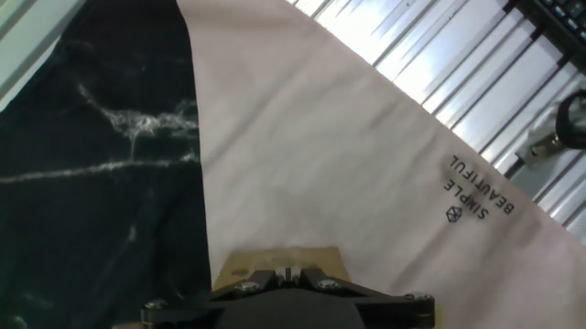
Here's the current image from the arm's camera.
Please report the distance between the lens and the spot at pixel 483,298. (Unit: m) around 0.433 metres
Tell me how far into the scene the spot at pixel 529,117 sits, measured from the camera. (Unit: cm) around 43.0 centimetres
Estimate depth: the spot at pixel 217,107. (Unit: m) around 0.422 metres
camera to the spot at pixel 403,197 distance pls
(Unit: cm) around 42.8 centimetres
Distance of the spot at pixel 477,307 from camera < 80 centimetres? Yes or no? yes
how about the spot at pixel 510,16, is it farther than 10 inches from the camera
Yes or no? yes
